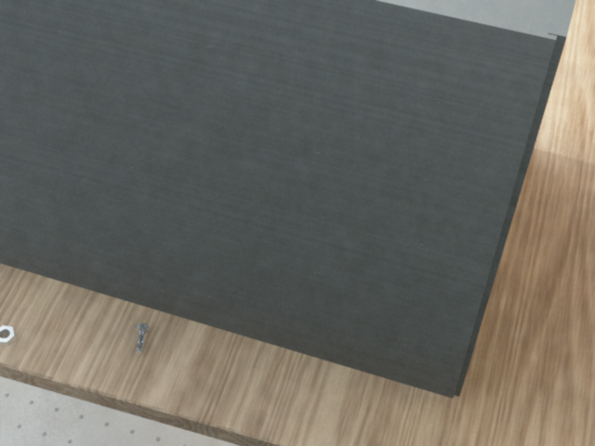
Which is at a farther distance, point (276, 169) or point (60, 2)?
point (276, 169)

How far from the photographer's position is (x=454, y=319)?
2.479 feet

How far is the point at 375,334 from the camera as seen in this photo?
2.672 feet

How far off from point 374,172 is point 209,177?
135mm

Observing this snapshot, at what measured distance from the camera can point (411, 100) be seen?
0.580 metres

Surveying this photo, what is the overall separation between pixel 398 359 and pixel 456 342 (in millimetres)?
71

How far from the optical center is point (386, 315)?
78.5cm

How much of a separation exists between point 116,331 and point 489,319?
349 millimetres

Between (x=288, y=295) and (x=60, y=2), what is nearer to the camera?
(x=60, y=2)

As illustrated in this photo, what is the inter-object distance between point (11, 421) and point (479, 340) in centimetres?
101.6

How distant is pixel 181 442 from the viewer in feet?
5.292

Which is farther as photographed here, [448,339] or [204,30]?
[448,339]

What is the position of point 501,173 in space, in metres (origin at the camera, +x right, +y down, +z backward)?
(0.128, -0.031, -0.604)

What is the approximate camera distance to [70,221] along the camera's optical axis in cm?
83.4

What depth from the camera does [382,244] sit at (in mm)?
708

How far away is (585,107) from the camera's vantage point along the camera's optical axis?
1063 millimetres

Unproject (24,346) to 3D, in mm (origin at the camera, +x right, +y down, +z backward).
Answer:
(-252, 114, -892)
